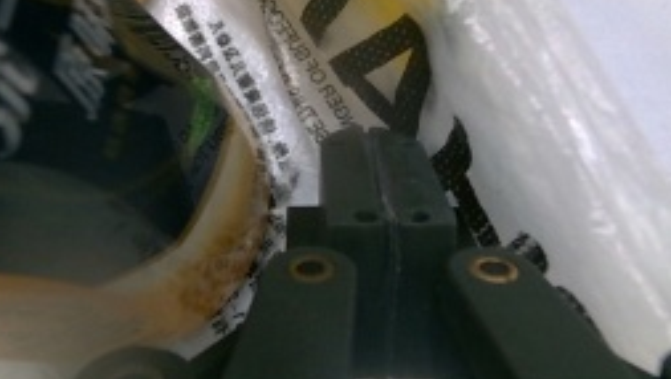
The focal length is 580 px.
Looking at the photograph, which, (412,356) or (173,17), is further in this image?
(173,17)

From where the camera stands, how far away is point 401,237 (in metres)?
0.08

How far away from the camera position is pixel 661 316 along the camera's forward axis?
9.2 cm

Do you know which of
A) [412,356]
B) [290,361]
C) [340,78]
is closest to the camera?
[290,361]

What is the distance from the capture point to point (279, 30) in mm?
110

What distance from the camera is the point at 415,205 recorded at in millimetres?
83

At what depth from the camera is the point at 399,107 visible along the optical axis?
0.335ft

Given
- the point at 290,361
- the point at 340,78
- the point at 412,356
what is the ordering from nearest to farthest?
the point at 290,361, the point at 412,356, the point at 340,78

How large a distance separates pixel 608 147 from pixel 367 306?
50mm

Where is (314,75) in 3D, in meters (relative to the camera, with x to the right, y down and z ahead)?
(-0.004, -0.021, 0.107)

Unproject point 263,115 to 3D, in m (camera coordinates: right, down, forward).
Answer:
(-0.013, -0.014, 0.106)

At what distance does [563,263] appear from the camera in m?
0.10

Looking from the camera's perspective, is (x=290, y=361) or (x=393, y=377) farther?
(x=393, y=377)

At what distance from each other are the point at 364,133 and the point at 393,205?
2.1 centimetres

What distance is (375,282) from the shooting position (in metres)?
0.08

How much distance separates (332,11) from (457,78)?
0.03 meters

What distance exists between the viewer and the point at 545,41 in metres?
0.10

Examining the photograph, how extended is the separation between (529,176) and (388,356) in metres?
0.04

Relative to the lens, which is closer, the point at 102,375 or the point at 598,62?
the point at 102,375

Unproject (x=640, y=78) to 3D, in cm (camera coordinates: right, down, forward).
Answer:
(6.3, -2.3, 12.0)

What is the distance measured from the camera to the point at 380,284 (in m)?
0.08

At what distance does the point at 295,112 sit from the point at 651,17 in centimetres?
8.0

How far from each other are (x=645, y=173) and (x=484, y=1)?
1.64 inches
